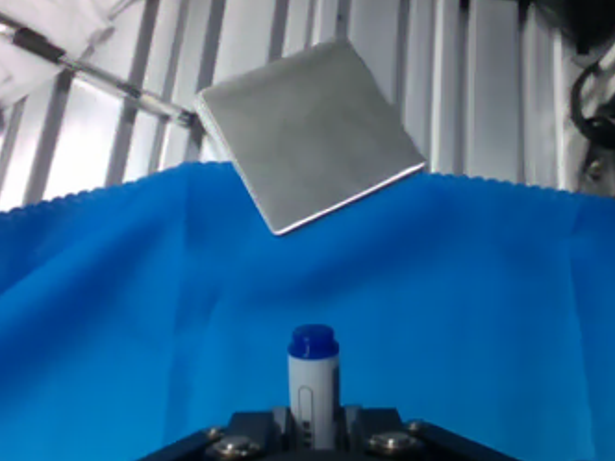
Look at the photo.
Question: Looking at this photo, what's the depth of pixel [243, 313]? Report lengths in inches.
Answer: It's 17.4 in away.

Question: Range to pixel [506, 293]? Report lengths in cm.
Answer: Roughly 46.7 cm from the viewpoint.

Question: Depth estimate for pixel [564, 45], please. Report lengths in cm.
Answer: 53.8 cm or so.

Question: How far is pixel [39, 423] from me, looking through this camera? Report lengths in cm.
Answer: It's roughly 41.2 cm from the lens.

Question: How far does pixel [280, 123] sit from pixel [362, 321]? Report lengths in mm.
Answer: Best guess: 122 mm.

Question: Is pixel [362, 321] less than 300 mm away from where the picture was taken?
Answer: no

